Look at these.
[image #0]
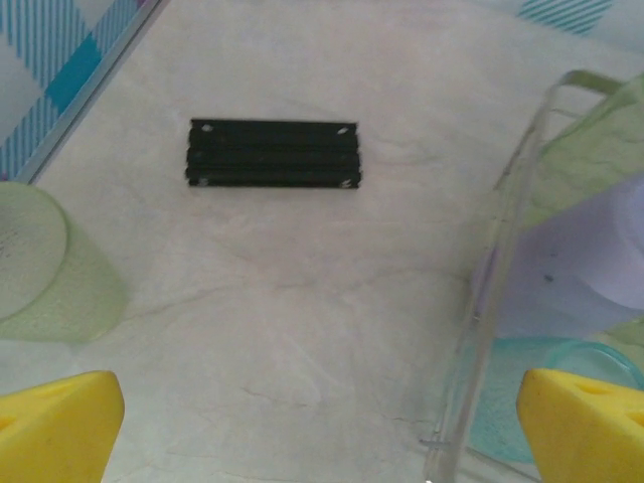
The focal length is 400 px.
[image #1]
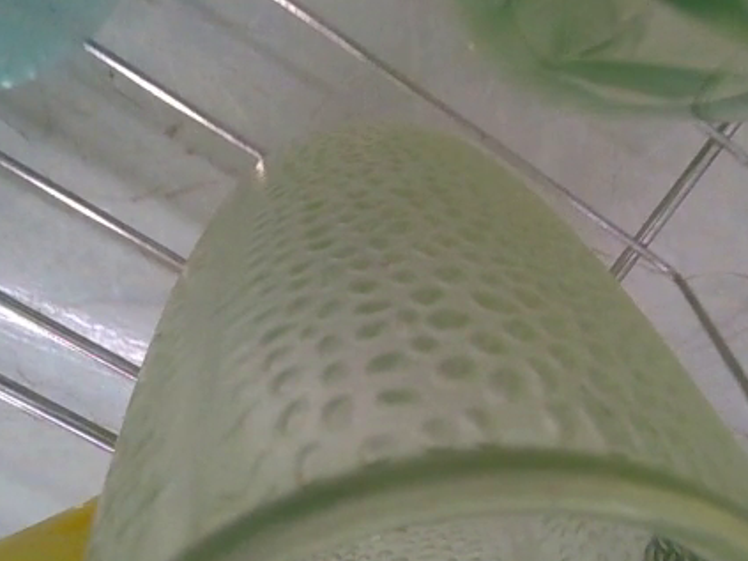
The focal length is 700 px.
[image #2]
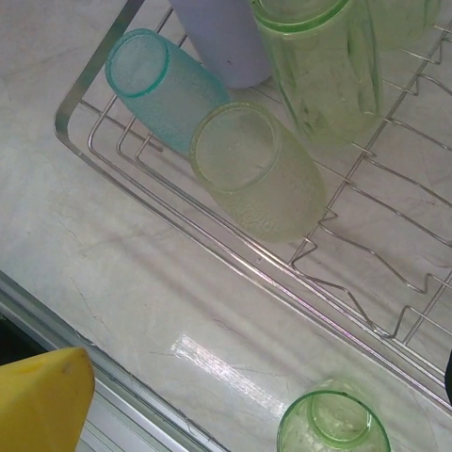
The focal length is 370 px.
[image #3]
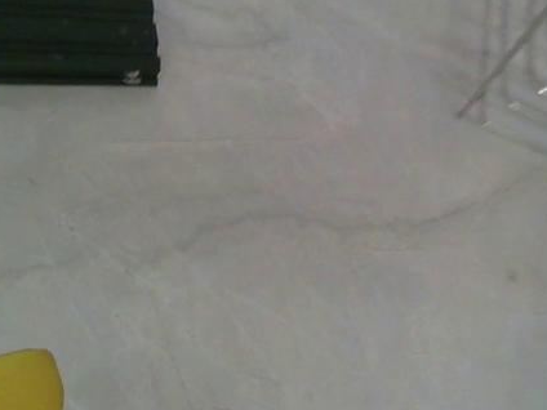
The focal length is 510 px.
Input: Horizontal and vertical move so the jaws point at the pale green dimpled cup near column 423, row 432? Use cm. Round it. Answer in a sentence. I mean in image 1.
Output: Centering the claw on the pale green dimpled cup near column 423, row 432 means moving it 0cm left and 4cm up.
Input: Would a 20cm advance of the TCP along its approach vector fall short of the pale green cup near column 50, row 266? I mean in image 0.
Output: No.
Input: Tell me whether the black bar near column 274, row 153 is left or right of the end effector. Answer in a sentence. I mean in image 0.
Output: Measured against the claw, the black bar near column 274, row 153 lies left.
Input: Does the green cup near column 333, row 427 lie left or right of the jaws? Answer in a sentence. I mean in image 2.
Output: With the gripper as reference, the green cup near column 333, row 427 sits to the right.
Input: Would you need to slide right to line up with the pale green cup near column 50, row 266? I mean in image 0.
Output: No.
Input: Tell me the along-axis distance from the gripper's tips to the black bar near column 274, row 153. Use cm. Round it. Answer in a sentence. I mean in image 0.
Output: For the fingertips to be even with the black bar near column 274, row 153, the arm must advance 27cm.
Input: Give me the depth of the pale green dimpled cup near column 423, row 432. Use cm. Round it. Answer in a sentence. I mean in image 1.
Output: The pale green dimpled cup near column 423, row 432 appears at a camera distance of 6cm.
